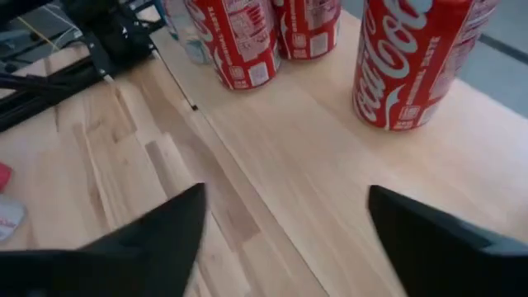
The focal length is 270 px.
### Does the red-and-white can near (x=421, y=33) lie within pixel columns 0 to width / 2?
No

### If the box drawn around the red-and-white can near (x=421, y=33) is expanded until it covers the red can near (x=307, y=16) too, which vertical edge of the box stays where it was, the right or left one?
Right

